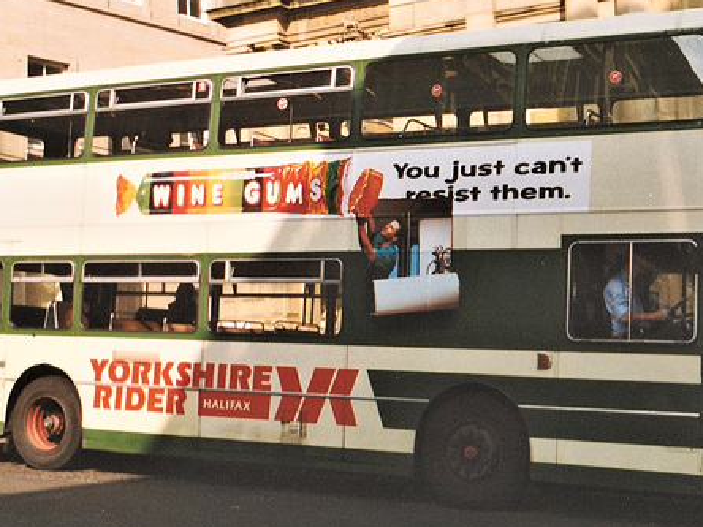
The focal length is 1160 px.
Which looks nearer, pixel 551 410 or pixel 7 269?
pixel 551 410

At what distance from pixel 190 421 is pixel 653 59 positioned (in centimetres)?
577

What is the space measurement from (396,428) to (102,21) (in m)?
23.1

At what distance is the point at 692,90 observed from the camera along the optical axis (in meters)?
9.75

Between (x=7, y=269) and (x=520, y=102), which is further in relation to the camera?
(x=7, y=269)

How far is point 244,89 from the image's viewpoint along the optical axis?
11.8 metres

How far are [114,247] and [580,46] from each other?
5.28m

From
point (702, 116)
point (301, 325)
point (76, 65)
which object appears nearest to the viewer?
point (702, 116)

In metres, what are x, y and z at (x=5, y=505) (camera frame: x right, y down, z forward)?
(-2.97, 2.08, 10.01)

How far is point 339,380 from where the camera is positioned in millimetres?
11099

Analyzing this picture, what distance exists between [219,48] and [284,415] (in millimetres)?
25261

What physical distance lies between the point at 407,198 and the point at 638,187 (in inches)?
84.3

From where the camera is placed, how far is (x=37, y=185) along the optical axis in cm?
1281

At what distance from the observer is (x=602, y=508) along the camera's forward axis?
10811 millimetres

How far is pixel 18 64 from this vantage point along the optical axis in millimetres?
29071

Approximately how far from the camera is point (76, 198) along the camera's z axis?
1258 cm

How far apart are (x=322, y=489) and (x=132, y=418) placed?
85.6 inches

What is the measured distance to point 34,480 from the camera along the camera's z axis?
11833mm

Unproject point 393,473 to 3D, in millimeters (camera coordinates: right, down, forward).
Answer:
(388, 1948, 10792)

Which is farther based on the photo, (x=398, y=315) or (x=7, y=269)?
(x=7, y=269)

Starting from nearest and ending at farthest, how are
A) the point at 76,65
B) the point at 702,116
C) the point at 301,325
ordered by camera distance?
the point at 702,116
the point at 301,325
the point at 76,65

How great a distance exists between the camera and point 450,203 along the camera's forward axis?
10.6 m

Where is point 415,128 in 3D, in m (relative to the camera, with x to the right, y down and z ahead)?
(0.60, -1.26, 10.89)
